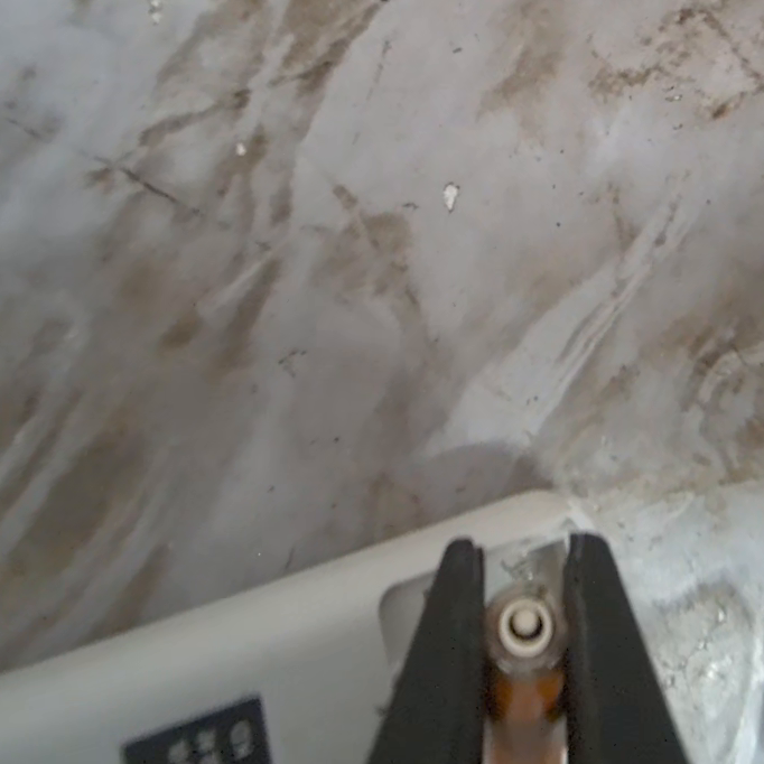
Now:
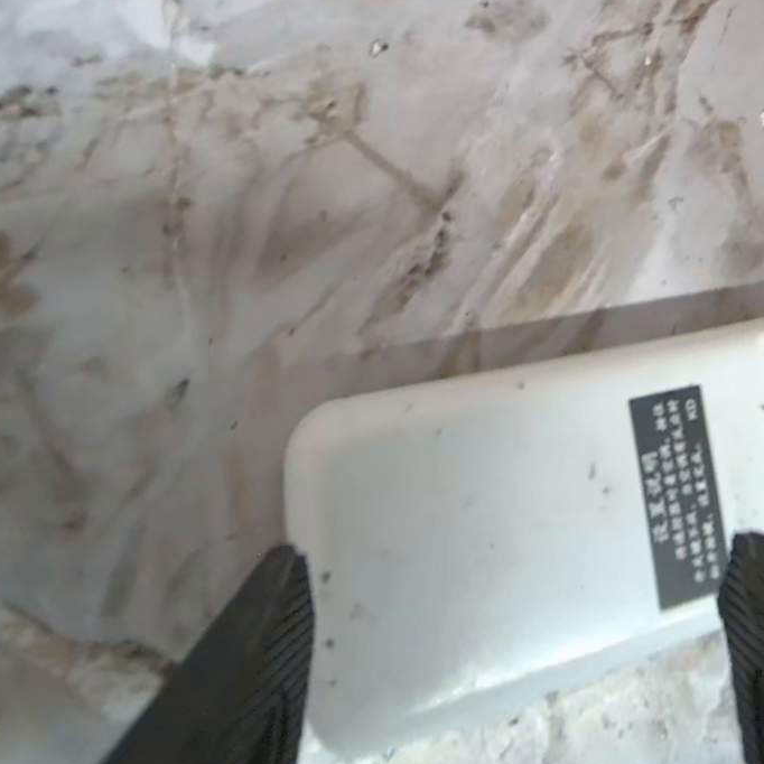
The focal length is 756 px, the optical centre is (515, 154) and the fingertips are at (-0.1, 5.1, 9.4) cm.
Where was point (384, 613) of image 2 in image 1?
out of view
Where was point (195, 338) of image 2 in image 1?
out of view
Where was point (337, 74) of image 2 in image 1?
out of view
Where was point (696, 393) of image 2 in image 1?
[251, 711]
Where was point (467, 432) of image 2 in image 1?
out of view
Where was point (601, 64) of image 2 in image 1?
[156, 171]
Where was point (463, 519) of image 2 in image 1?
out of view
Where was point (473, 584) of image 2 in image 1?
out of view
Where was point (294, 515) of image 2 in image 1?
out of view
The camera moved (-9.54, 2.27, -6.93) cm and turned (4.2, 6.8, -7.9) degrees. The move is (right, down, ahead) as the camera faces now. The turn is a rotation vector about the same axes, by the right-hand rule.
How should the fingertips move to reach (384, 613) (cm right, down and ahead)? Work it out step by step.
In image 1: out of view, so can't triangulate
Estimated depth ≈ 13.0 cm
Right of the camera ≈ -2.2 cm
Down from the camera ≈ 7.3 cm
From the fingertips = (right, down, depth) - fingertips = (-2.2, 7.3, 13.0) - (-0.1, 5.1, 9.4) = (-2.1, 2.2, 3.6) cm
If I closed now, would that point be between the fingertips? no
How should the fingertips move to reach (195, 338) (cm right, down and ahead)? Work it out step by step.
In image 1: out of view, so can't triangulate
Estimated depth ≈ 14.3 cm
Right of the camera ≈ -6.0 cm
Down from the camera ≈ 3.2 cm
From the fingertips = (right, down, depth) - fingertips = (-6.0, 3.2, 14.3) - (-0.1, 5.1, 9.4) = (-5.9, -1.9, 4.9) cm
If I closed now, would that point be between the fingertips? no
